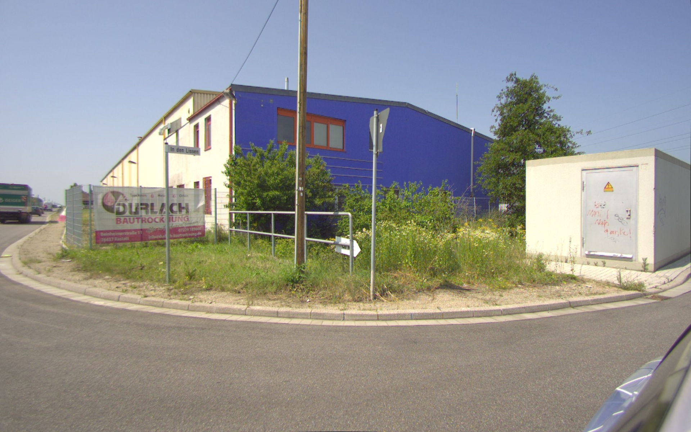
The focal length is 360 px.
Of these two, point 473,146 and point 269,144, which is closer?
point 269,144

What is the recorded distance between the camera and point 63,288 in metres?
7.01

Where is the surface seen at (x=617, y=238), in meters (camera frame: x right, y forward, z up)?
(7.03, 9.08, -0.65)

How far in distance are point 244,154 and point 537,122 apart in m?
17.8

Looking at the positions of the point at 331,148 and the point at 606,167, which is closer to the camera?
the point at 606,167

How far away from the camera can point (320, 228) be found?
15.7 m

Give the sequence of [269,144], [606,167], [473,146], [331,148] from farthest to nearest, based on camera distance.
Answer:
[473,146]
[331,148]
[269,144]
[606,167]

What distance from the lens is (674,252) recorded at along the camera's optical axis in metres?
9.67

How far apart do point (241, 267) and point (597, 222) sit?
9.11 metres

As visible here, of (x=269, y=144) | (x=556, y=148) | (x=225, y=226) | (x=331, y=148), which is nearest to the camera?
(x=225, y=226)

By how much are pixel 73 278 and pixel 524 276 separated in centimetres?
950

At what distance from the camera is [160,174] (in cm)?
2924

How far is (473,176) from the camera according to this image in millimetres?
26122

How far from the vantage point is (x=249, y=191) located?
1344 centimetres

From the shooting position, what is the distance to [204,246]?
12372 mm

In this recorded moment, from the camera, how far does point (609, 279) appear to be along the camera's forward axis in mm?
7690

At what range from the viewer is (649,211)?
28.1 feet

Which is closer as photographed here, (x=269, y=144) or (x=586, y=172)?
(x=586, y=172)

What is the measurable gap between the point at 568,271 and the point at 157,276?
9229mm

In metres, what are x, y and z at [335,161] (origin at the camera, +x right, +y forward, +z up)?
(-0.30, 18.68, 2.52)

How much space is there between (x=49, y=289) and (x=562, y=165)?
12.5m

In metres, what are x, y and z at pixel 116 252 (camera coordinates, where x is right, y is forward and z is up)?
(-6.40, 10.20, -1.13)

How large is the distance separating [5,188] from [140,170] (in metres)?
11.1
